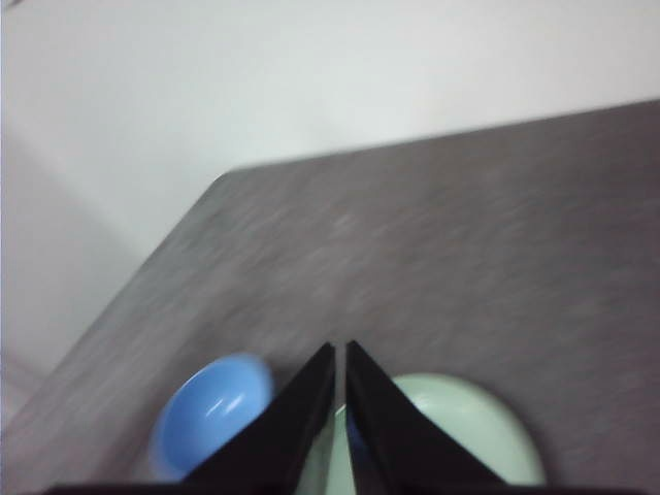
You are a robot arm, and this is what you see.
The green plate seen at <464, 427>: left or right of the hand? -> right
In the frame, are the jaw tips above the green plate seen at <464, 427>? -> yes
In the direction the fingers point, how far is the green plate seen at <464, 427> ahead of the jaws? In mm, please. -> 214
